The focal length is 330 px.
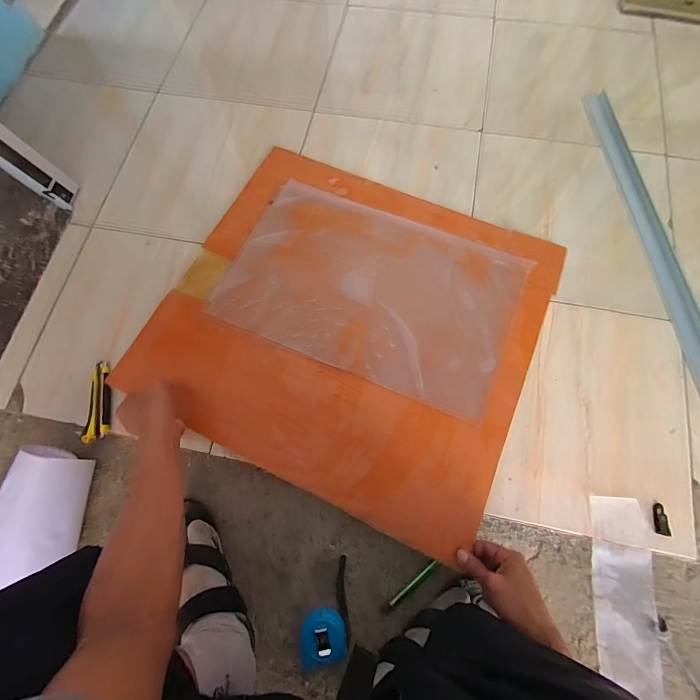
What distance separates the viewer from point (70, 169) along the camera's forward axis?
2.359ft

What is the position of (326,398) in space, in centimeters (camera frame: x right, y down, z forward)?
(-4.0, 8.2, 55.9)

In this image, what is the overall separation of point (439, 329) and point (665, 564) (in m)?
0.50

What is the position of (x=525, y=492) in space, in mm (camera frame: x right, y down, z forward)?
(286, 233, 535)

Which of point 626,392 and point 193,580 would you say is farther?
point 626,392

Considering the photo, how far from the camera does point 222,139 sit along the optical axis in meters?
0.74

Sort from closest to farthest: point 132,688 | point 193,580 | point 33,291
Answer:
point 132,688 → point 193,580 → point 33,291

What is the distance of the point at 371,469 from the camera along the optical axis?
52.2cm

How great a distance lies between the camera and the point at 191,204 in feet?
2.36

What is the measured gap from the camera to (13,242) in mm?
615

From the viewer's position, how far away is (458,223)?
671 millimetres

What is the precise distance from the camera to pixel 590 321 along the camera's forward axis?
1.987 ft

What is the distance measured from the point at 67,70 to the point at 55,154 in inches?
10.99

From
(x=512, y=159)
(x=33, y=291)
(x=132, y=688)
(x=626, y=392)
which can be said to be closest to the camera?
(x=132, y=688)

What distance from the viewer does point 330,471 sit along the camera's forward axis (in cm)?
52.8

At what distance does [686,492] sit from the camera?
0.52 meters

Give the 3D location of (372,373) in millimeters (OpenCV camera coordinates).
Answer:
(38, 41, 568)

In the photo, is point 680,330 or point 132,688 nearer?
point 132,688

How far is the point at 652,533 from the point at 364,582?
18.04 inches

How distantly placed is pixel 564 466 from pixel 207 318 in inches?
26.22

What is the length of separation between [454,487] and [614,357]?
14.88 inches

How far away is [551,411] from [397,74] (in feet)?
2.78

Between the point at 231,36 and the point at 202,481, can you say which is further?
the point at 231,36
